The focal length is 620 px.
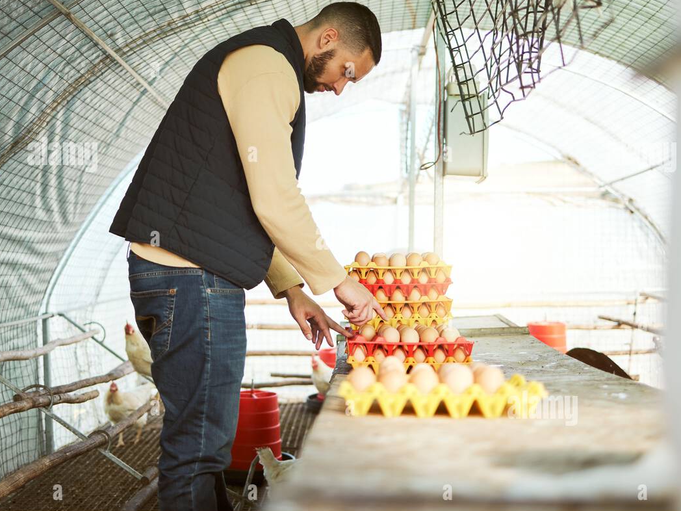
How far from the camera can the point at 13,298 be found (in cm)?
483

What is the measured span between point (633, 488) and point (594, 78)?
683cm

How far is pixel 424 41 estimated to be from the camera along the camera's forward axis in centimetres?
720

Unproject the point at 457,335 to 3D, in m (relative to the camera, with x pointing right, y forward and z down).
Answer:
(0.46, 2.41, 0.31)

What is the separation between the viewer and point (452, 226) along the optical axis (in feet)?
31.8

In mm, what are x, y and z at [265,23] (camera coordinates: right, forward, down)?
(-603, 5035, -1869)

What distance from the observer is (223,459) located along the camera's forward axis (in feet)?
6.17

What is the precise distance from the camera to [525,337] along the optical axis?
3.55m

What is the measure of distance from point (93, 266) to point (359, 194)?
15.2ft

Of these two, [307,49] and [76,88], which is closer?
[307,49]

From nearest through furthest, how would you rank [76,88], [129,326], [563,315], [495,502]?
1. [495,502]
2. [76,88]
3. [129,326]
4. [563,315]

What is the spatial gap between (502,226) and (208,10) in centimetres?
640

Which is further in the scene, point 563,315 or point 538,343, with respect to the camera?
point 563,315

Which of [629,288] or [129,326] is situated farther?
[629,288]

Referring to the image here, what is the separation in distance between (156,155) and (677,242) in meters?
1.53

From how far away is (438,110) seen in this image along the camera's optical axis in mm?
4428

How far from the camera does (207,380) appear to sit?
1.85m

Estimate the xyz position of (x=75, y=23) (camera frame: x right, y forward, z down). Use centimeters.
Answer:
(-148, 352, -130)

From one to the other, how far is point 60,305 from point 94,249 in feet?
2.14

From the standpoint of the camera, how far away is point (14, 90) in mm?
3532

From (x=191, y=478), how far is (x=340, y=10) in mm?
1596

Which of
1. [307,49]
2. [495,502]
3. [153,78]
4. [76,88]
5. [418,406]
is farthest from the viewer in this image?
[153,78]

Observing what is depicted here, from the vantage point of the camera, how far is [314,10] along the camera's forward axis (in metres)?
5.42
